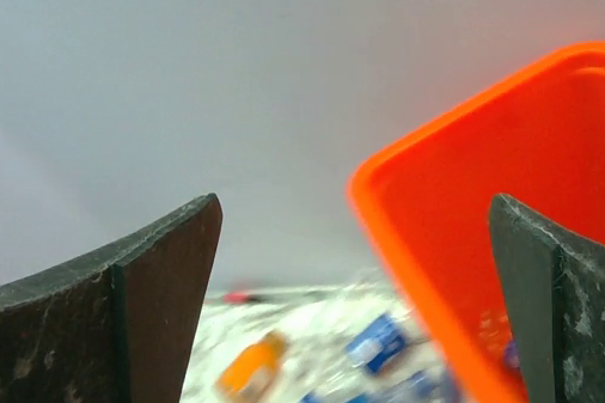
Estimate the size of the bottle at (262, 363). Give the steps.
Physical size ≈ 11.6 cm
Endpoints: (231, 398), (285, 339)
Apparent size = √((285 - 231)² + (398 - 339)²) = 80 px
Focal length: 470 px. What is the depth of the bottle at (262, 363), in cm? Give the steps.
Depth = focal length × physical size / apparent size = 470 × 11.6 / 80 = 68.2 cm
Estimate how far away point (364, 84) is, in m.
0.572
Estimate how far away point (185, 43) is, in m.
0.580
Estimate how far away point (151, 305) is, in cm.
10.3
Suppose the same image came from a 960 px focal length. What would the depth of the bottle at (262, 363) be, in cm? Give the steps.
Depth = focal length × physical size / apparent size = 960 × 11.6 / 80 = 139.2 cm
